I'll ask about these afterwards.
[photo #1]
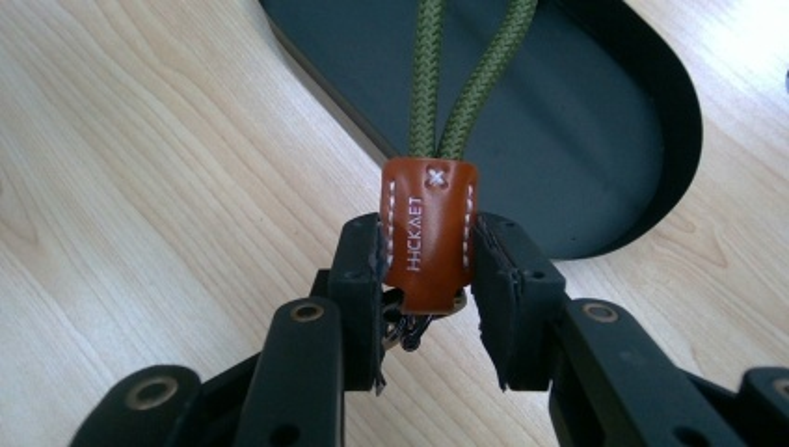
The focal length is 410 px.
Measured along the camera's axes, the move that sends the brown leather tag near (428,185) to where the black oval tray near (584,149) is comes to 106 millimeters to the right, 36 millimeters up and 155 millimeters forward.
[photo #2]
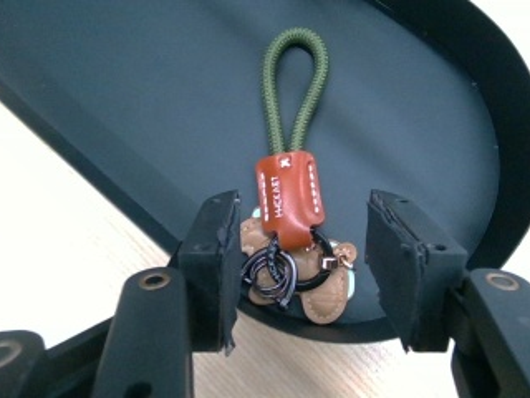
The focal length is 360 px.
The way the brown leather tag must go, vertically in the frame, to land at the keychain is down.
